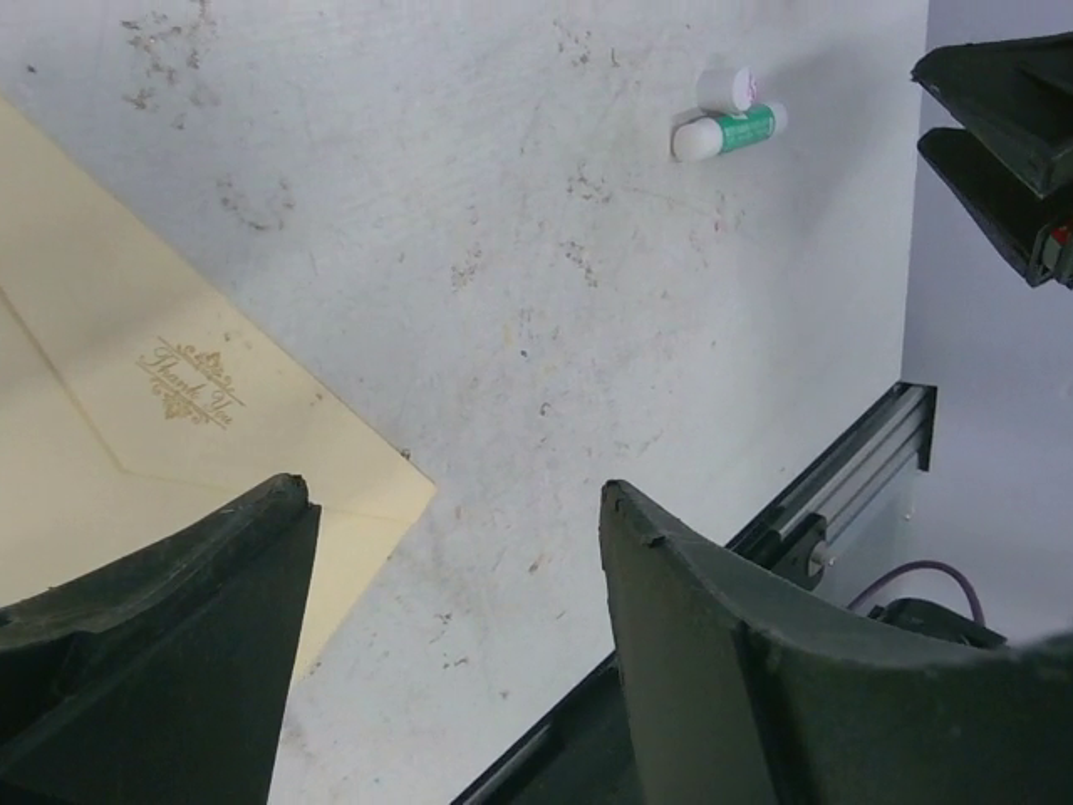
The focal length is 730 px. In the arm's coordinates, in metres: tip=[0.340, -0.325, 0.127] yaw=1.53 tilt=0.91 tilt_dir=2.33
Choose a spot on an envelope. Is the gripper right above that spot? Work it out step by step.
Envelope: at (39, 401)
Spot straight below the gripper: (223, 386)
Gap right in the picture ≈ -0.052 m
Gap up in the picture ≈ 0.004 m
Picture right, in the arm's axes = (cos(yaw), sin(yaw)) = (cos(1.53), sin(1.53)) = (0.041, 0.999)
Picture up, in the arm's axes = (-sin(yaw), cos(yaw)) = (-0.999, 0.041)
Move = gap right × picture right + gap up × picture up = -0.052 × (0.041, 0.999) + 0.004 × (-0.999, 0.041) = (-0.006, -0.052) m
New position = tip + move = (0.340, -0.325) + (-0.006, -0.052) = (0.334, -0.377) m
Distance to move = √((-0.006)² + (-0.052)²) = 0.052 m
Lined up (within 0.02 m)? 0.052 ≥ 0.02, so no
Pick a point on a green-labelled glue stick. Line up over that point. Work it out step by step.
Green-labelled glue stick: at (715, 135)
Spot straight below the gripper: (223, 386)
Gap right in the picture ≈ 0.237 m
Gap up in the picture ≈ 0.088 m
Picture right, in the arm's axes = (cos(yaw), sin(yaw)) = (cos(1.53), sin(1.53)) = (0.041, 0.999)
Picture up, in the arm's axes = (-sin(yaw), cos(yaw)) = (-0.999, 0.041)
Move = gap right × picture right + gap up × picture up = 0.237 × (0.041, 0.999) + 0.088 × (-0.999, 0.041) = (-0.078, 0.240) m
New position = tip + move = (0.340, -0.325) + (-0.078, 0.240) = (0.262, -0.085) m
Distance to move = √((-0.078)² + 0.240²) = 0.252 m
Lined up to begin with (within 0.02 m)? 0.252 ≥ 0.02, so no
